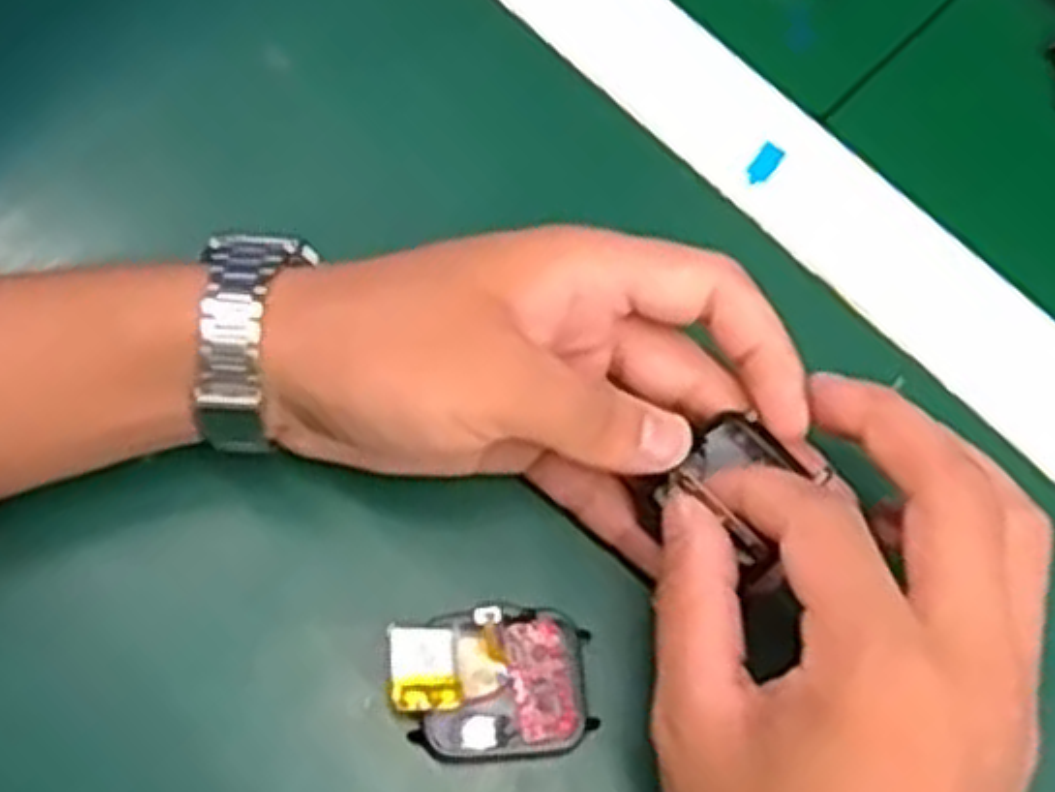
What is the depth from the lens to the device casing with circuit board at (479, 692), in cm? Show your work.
Opposite edges: (387, 683), (585, 683)
Real size across the line of sight ≈ 5.2 cm
Apparent size = 585 − 387 = 198 px
Focal length ≈ 1340 px
Depth = focal length × real size / apparent size = 1340 × 5.2 / 198 = 35.2 cm
